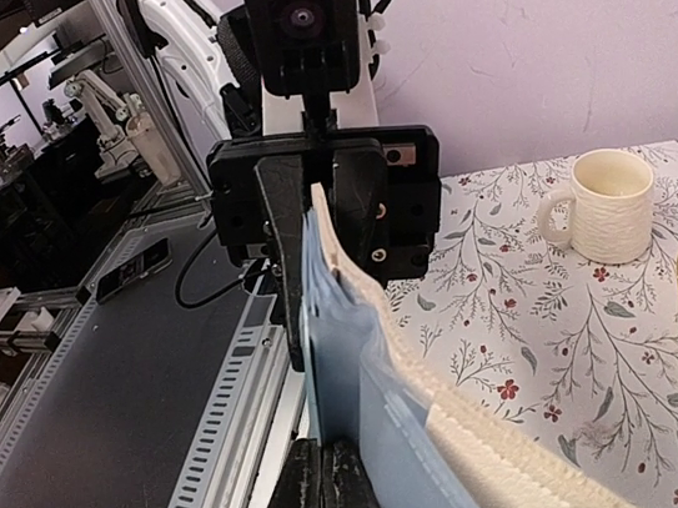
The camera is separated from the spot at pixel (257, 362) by 45.4 centimeters.
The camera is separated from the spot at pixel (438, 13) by 50.8 centimeters.
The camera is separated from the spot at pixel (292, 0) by 11.6 centimeters.
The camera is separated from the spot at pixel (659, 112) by 52.0 centimeters.
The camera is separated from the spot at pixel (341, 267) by 9.5 centimeters.
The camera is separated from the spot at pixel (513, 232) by 47.4 centimeters.
